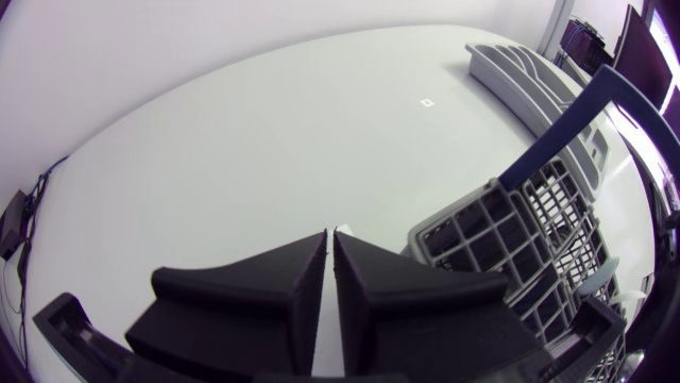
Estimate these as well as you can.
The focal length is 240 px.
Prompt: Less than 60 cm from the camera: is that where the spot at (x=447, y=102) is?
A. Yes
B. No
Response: A

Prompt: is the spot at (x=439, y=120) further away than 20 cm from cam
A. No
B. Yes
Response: B

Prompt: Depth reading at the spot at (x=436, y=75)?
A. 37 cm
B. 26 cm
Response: A

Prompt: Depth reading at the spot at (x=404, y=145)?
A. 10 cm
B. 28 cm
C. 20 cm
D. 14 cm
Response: B

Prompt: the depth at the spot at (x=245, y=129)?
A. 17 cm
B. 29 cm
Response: B

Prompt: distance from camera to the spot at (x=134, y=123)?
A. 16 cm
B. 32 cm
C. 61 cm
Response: B

